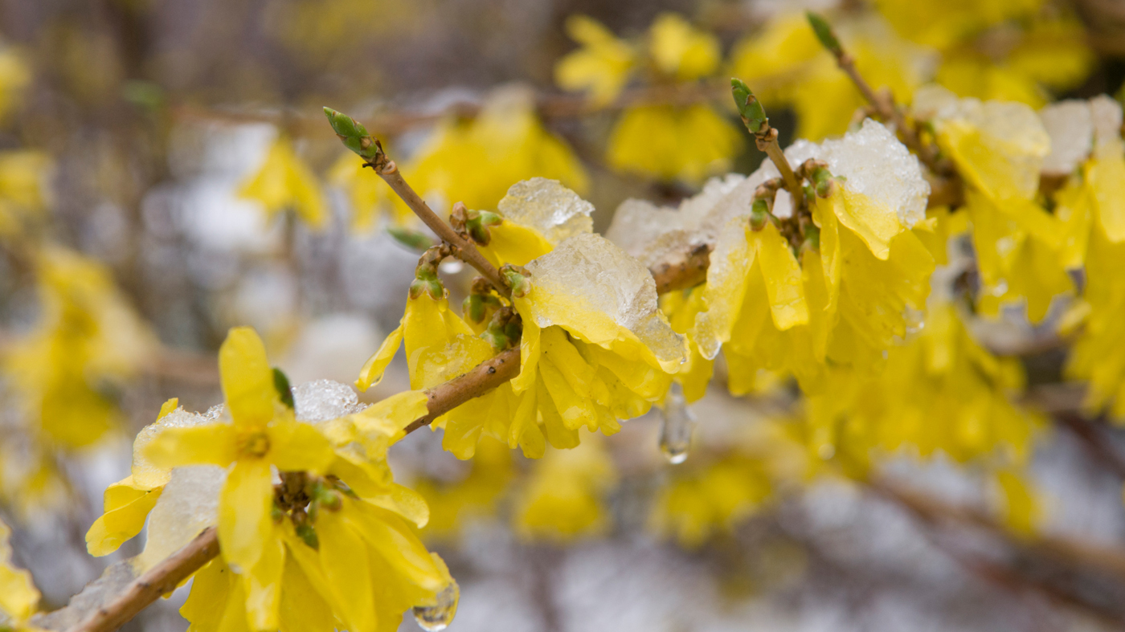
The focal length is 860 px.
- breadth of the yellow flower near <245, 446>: 1.2 inches.
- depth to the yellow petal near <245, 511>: 4.3 inches.
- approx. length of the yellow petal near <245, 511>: 0.5 inches.
